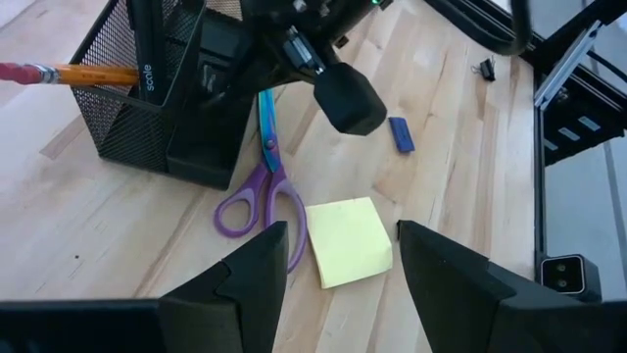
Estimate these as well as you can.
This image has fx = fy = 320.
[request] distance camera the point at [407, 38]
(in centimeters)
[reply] 48.1
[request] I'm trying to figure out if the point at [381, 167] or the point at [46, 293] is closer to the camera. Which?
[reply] point at [46, 293]
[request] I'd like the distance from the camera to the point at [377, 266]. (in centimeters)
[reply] 30.3
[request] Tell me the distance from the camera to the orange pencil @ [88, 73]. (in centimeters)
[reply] 18.7
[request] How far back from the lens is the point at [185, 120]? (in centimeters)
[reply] 29.1
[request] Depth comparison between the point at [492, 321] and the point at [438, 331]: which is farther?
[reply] point at [438, 331]
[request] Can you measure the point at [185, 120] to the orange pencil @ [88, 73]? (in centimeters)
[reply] 10.6
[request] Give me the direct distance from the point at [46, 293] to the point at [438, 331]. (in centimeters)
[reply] 25.2
